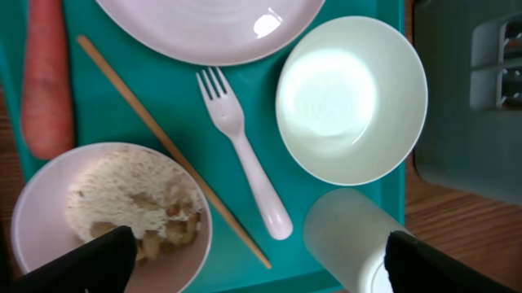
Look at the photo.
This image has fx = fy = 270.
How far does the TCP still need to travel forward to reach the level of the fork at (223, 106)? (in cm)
Still 13.9cm.
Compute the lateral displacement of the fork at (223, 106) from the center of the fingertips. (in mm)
From here, 31mm to the left.
